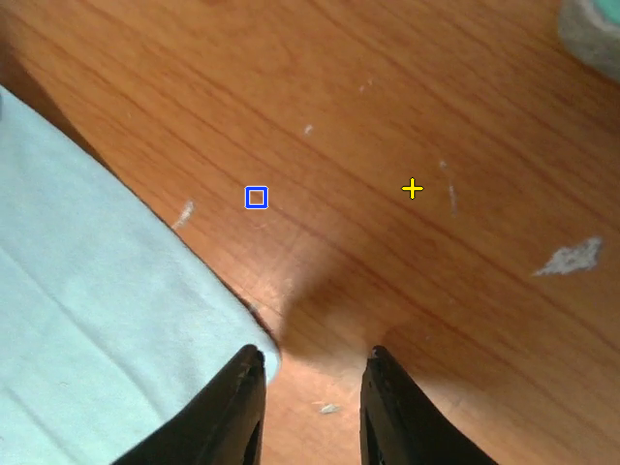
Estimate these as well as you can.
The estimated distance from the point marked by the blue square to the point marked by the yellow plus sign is 1.5 inches.
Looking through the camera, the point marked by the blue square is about 3.9 inches away.
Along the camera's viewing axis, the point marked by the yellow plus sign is 3.4 inches out.
